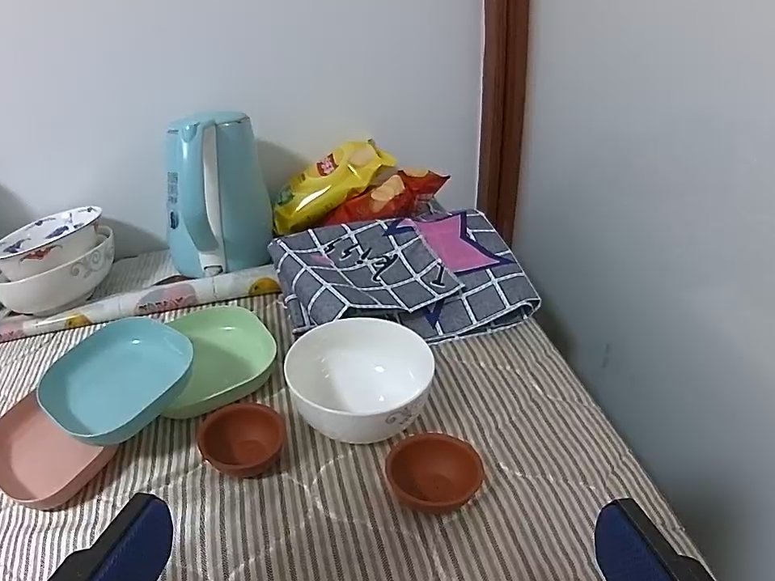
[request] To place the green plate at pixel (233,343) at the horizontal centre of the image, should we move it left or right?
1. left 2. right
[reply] 2.
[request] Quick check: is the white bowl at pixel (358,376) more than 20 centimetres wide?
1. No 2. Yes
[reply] 1.
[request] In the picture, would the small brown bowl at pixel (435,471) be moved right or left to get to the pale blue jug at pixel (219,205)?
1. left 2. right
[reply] 1.
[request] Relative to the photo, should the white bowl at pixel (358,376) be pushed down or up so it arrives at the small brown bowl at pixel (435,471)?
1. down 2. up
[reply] 1.
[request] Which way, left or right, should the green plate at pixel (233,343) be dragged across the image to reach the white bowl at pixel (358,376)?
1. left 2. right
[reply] 2.
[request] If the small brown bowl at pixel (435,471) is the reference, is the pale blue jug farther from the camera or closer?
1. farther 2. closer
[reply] 1.
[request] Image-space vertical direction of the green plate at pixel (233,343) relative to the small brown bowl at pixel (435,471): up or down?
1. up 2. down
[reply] 1.
